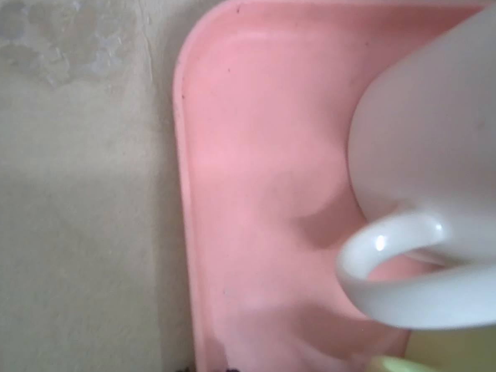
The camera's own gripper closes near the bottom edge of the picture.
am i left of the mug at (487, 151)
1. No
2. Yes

2. Yes

